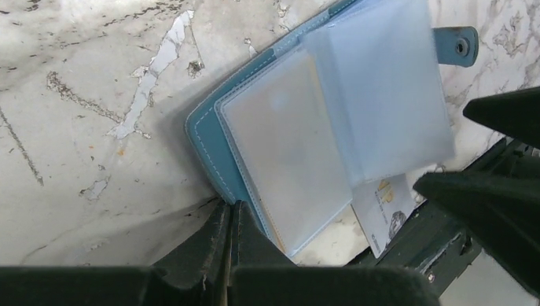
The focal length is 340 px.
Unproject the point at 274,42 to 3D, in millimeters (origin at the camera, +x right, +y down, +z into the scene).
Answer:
(2, -50, 157)

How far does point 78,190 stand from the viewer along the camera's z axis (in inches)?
4.41

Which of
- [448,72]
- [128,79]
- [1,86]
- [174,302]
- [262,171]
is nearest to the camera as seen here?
[174,302]

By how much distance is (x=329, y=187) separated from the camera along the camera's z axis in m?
0.18

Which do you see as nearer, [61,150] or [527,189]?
[61,150]

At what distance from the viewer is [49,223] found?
0.11m

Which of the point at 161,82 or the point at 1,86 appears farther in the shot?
the point at 161,82

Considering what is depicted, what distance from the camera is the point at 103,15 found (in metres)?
0.11

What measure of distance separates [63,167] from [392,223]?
226 mm

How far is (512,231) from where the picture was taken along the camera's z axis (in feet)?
0.57

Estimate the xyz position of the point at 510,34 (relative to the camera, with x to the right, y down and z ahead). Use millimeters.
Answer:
(238, -118, 354)

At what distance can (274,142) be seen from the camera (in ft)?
0.49

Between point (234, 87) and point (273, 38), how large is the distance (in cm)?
3.7

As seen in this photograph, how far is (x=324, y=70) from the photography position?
0.540 ft

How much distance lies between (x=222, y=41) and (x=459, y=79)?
0.778 feet

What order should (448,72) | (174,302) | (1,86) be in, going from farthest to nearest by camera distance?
1. (448,72)
2. (1,86)
3. (174,302)

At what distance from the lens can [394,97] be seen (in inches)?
7.54

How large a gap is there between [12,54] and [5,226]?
0.171 ft

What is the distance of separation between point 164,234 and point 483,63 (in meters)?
0.33

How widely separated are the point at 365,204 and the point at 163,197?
0.14 meters

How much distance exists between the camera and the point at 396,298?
1.26 inches

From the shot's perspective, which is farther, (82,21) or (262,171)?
(262,171)

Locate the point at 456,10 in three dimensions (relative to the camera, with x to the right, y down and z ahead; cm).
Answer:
(14.1, -10.8, 26.9)
